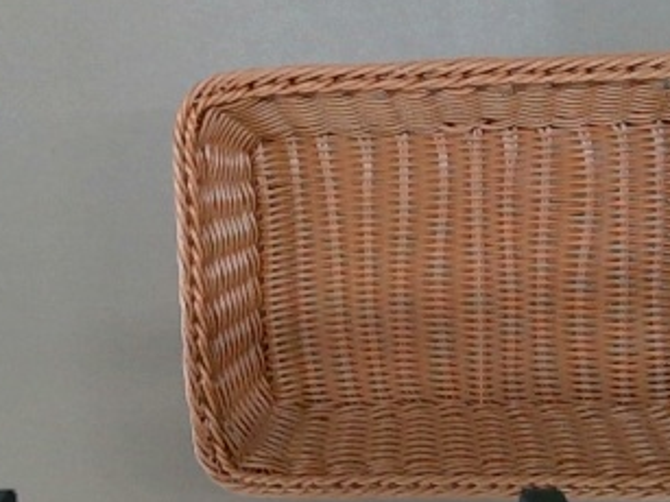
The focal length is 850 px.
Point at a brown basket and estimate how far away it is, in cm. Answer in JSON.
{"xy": [492, 267], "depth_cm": 51.6}
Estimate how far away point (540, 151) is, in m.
0.508
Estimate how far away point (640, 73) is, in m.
0.448
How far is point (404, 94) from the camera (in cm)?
47.2
